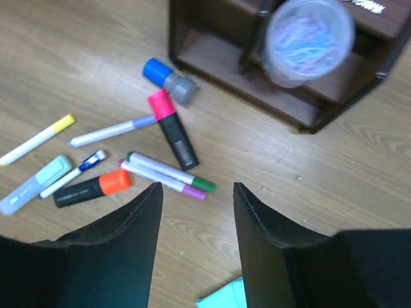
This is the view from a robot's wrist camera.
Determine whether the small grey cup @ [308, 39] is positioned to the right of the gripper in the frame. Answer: yes
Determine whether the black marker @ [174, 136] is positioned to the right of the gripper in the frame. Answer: no
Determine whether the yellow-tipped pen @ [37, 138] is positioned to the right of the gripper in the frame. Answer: no
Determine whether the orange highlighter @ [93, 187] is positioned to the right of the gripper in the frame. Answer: no
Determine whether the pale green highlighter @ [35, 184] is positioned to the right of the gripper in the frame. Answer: no
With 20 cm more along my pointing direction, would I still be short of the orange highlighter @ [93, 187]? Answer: no
